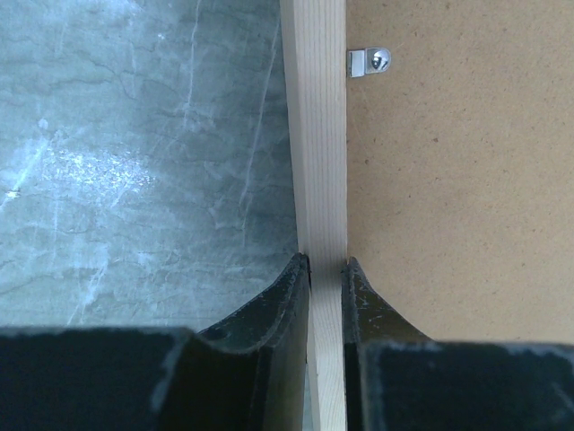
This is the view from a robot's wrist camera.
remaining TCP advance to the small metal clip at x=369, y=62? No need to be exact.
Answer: roughly 3 cm
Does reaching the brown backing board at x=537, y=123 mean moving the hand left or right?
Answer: right
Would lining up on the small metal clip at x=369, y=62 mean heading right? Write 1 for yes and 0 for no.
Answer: 1
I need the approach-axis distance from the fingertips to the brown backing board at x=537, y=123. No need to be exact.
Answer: roughly 5 cm
